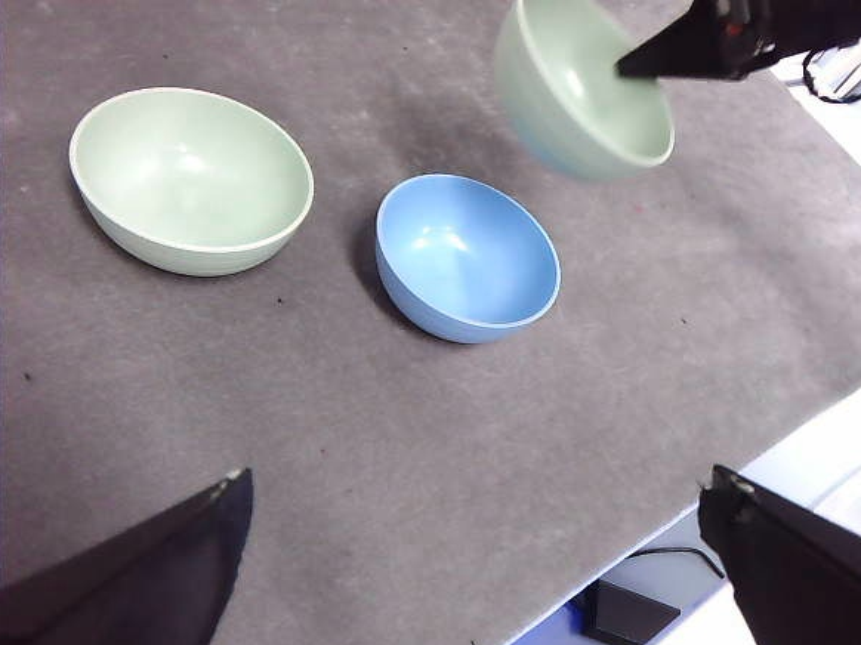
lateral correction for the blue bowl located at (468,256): Left.
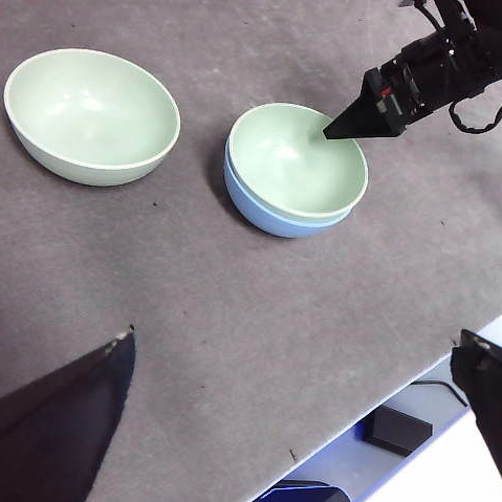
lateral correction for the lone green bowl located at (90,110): Left.
